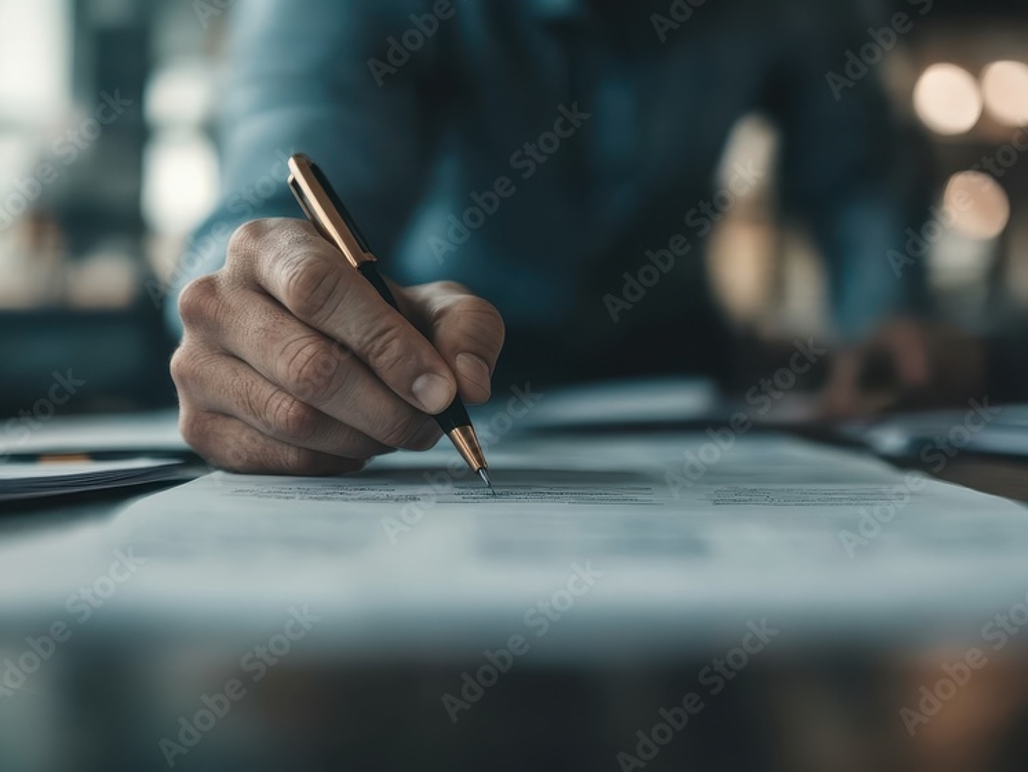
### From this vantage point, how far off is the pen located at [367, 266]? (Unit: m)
0.362 m

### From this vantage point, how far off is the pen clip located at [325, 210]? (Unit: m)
0.368 m

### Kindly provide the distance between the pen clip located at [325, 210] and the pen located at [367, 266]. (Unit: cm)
2.5 cm

